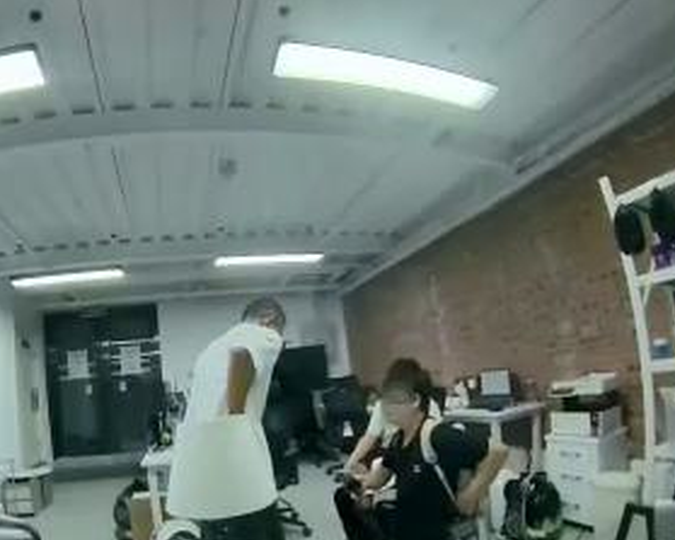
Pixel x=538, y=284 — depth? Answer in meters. 3.23
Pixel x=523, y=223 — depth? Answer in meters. 3.40
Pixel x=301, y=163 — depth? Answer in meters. 3.24
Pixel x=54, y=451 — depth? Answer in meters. 3.26
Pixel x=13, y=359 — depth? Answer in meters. 3.18
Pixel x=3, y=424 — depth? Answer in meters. 2.60
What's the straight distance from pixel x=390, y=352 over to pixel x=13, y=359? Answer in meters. 5.06
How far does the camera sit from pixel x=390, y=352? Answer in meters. 5.20
